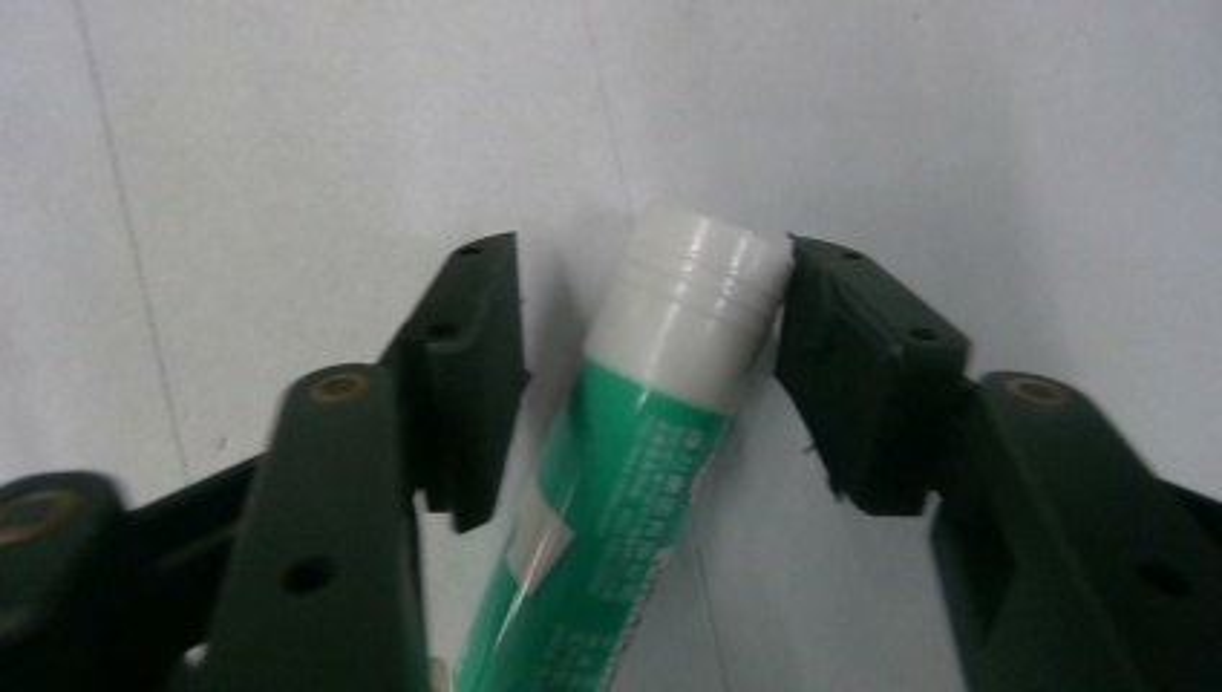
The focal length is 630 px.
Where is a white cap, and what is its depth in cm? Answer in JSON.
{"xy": [698, 292], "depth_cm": 8.9}
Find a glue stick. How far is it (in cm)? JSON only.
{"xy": [681, 327], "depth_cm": 8.9}
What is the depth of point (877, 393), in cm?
7.2
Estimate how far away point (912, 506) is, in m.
0.078
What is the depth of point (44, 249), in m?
0.118
